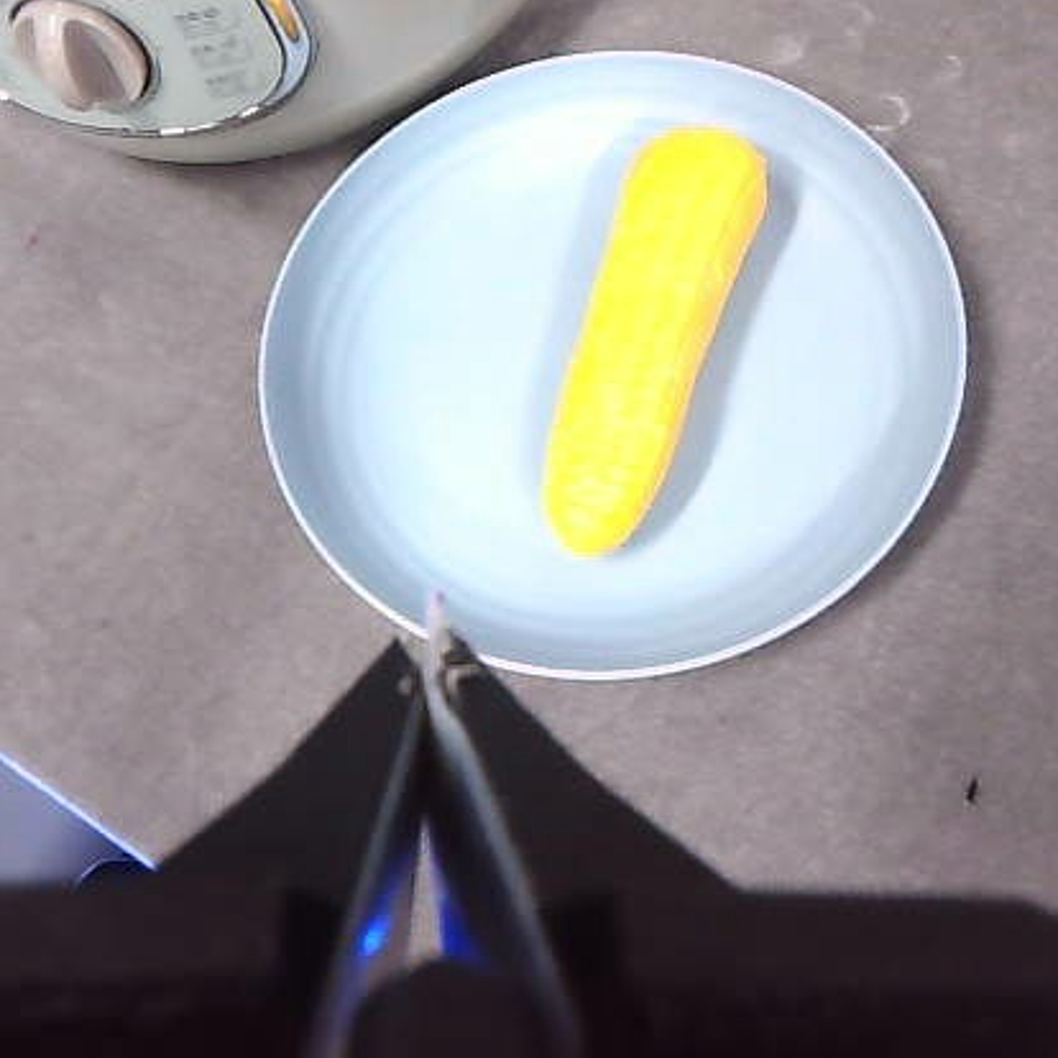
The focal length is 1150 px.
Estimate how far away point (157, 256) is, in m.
0.403
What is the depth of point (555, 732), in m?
0.313
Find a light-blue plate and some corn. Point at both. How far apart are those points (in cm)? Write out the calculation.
Light-blue plate: pixel (428, 297), depth ≈ 36.9 cm
Corn: pixel (691, 213), depth ≈ 32.7 cm
Gap in the image plane ≈ 7.7 cm
Depth gap = 36.9 − 32.7 = 4.2 cm
Total distance = √(gap in the image plane² + depth gap²) = √(7.7² + 4.2²) = 8.8 cm
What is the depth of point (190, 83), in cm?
33.8
